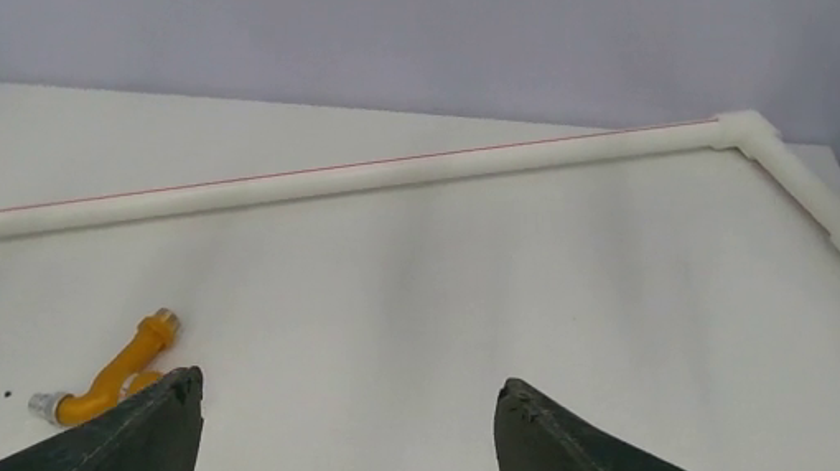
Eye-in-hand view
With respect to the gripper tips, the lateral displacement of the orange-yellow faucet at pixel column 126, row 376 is 15.3 cm to the left.
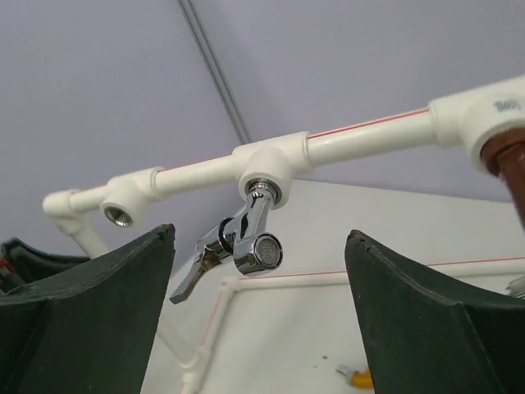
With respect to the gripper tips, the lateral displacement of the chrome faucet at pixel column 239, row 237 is 1.2 cm to the left.
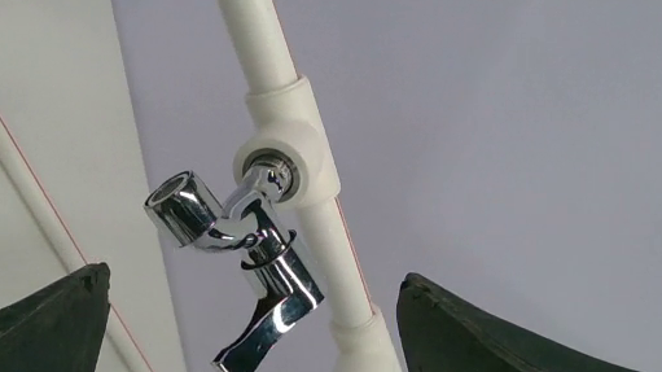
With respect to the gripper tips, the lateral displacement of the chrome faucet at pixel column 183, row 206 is 2.3 cm to the left.
